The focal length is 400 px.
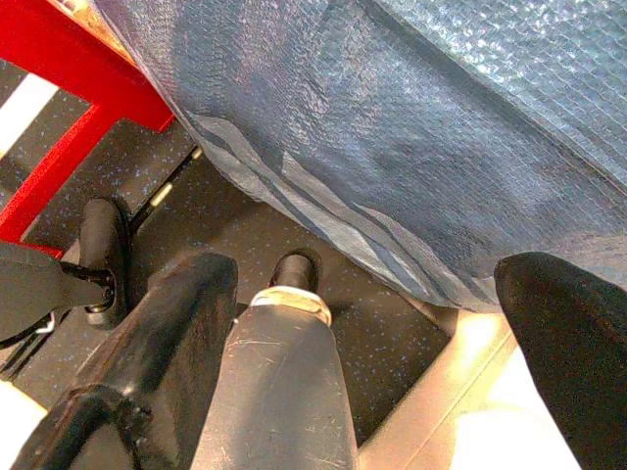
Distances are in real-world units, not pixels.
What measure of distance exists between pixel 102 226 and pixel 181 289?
0.577 meters

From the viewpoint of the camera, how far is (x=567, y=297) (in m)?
0.073

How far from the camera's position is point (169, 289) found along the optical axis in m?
0.072

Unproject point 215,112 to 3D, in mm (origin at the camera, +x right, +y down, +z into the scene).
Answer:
(-59, -70, 235)

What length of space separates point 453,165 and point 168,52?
0.164 m

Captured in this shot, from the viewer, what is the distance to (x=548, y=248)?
0.144m

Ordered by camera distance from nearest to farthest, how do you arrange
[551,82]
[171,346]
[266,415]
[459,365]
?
[171,346] < [551,82] < [266,415] < [459,365]

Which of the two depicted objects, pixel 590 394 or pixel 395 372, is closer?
pixel 590 394

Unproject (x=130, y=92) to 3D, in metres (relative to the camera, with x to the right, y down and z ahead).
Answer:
(-0.215, -0.162, 0.464)

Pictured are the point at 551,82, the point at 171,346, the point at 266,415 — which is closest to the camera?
the point at 171,346

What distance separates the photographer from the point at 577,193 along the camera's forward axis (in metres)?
0.116

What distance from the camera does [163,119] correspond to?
1.853 feet

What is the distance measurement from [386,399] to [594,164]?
1.966 ft

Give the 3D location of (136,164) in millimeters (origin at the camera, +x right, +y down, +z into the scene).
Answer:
(-266, -100, 594)

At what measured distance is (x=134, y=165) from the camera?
23.41 inches

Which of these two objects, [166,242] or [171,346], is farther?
[166,242]

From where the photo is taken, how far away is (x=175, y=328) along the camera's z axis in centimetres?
6.4

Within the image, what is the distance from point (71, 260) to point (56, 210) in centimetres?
8.2

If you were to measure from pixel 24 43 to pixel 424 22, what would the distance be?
381mm

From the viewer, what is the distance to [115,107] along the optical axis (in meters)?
0.464

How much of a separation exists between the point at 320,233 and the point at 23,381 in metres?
0.589

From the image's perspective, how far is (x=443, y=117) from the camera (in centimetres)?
12.1

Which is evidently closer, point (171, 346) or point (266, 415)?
point (171, 346)
